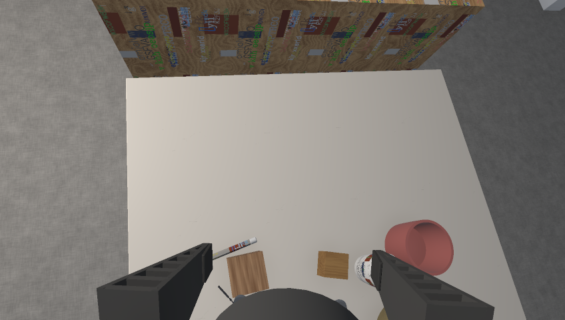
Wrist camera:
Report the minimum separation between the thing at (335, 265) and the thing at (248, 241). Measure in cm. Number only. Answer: 12.3
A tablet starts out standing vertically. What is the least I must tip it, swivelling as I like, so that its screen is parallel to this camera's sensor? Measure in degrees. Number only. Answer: 70
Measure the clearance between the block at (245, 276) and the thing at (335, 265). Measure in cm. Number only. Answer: 10.2
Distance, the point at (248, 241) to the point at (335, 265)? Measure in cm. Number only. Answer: 16.5
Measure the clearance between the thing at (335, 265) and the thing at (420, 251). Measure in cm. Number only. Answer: 9.8
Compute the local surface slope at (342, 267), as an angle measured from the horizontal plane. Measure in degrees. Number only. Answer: 0
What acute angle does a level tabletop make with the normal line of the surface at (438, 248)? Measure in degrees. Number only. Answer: 1
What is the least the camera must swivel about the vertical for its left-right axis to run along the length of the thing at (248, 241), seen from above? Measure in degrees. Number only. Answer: 22
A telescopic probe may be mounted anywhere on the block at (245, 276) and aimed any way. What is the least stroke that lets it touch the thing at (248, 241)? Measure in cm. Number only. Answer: 0.5
